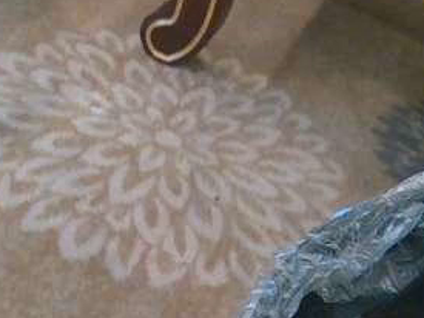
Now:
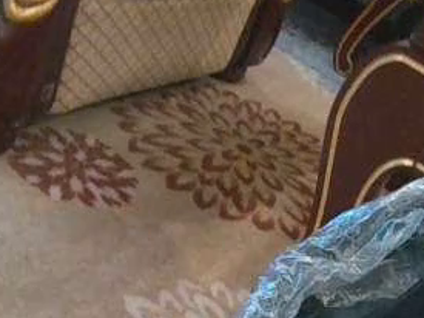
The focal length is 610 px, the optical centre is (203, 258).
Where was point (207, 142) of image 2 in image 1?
out of view
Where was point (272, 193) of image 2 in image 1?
out of view
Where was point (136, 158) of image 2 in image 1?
out of view
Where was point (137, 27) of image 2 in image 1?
out of view
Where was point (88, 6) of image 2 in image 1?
out of view
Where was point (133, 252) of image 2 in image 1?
out of view
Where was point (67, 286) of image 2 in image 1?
out of view
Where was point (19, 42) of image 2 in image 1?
out of view
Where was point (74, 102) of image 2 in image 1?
out of view
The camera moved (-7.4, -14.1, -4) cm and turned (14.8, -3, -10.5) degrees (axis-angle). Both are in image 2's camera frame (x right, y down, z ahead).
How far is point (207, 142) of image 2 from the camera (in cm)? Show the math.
In image 1: out of view, so can't triangulate
Depth by eye ≈ 126.1 cm
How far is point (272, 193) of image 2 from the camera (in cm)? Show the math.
In image 1: out of view, so can't triangulate
Depth by eye ≈ 120.7 cm
